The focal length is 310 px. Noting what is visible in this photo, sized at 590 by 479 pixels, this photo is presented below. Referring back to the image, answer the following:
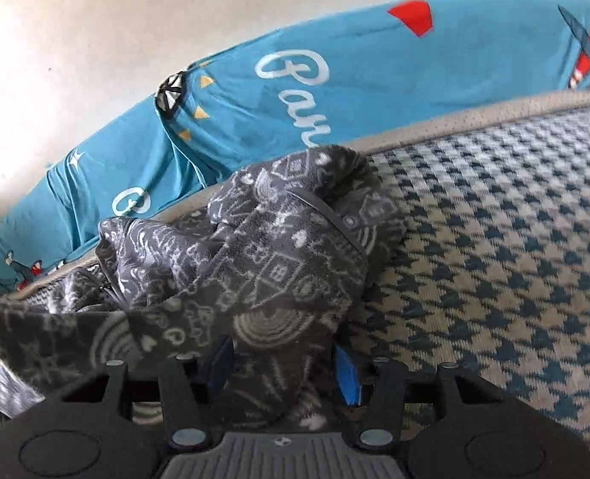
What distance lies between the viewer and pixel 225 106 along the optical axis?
1.201 feet

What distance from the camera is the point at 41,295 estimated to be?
1.491ft

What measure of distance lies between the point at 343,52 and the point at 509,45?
228mm

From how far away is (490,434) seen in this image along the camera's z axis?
4.8 centimetres

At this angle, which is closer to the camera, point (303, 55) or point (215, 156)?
point (303, 55)

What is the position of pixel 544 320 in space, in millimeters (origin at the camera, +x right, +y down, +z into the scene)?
(145, 42, 138)

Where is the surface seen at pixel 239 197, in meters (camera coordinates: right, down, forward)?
(-0.048, -0.037, 0.275)

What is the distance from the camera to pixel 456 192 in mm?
242

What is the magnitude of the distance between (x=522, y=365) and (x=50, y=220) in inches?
26.18

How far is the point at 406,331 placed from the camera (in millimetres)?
174

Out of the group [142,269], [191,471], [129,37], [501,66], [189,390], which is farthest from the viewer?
[129,37]

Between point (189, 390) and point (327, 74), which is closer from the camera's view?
point (189, 390)

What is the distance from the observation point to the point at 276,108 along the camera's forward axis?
14.23 inches

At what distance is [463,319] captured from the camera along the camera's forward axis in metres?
0.16

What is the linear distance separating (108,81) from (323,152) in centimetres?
42.1

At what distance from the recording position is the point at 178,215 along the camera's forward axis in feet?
1.29

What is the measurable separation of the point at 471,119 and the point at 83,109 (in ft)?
1.97

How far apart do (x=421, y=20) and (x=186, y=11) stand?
13.02 inches

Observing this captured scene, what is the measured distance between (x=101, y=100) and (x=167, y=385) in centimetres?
55.1

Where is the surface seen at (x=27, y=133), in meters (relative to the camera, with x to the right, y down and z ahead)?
(-0.538, -0.234, 0.454)

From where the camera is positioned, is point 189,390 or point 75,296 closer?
point 189,390

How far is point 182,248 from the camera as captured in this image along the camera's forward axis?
25.5 cm

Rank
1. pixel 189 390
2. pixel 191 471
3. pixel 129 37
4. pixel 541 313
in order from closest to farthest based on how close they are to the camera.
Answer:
pixel 191 471, pixel 189 390, pixel 541 313, pixel 129 37
